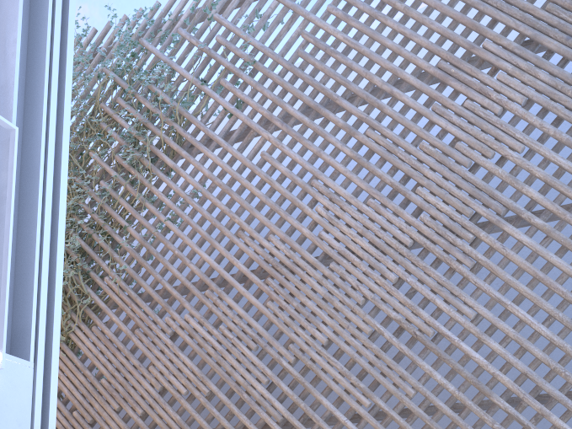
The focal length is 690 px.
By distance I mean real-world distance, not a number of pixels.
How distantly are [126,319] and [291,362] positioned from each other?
1063 mm

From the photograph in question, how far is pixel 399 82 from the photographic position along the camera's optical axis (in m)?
3.76

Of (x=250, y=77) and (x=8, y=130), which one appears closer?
(x=8, y=130)

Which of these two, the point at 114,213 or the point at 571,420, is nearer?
the point at 571,420

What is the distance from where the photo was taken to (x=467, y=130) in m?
3.36

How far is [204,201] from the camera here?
3920 millimetres

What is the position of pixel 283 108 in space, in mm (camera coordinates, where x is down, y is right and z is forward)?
(-467, -13, 3859)

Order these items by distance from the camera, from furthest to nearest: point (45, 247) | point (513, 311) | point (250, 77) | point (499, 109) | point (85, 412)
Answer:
point (250, 77)
point (85, 412)
point (499, 109)
point (513, 311)
point (45, 247)

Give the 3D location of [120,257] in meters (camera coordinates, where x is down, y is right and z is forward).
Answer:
(0.22, -0.88, 3.92)

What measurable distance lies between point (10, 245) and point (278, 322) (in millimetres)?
1888

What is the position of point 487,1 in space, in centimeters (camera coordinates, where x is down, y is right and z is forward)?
(-84, 87, 361)

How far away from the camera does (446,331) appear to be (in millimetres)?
2957

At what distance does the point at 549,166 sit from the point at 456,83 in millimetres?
1182

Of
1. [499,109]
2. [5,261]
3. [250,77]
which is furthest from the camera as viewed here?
[250,77]

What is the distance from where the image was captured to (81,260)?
4023 mm

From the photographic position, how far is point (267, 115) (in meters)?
3.88

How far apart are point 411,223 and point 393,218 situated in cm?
9

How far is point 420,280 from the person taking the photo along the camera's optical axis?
3.13m

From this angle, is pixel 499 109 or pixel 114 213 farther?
pixel 114 213

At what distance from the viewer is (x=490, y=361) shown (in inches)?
114

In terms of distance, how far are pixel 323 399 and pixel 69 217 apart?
1.94m

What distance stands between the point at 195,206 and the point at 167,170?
1.23ft

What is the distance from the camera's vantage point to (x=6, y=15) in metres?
1.88
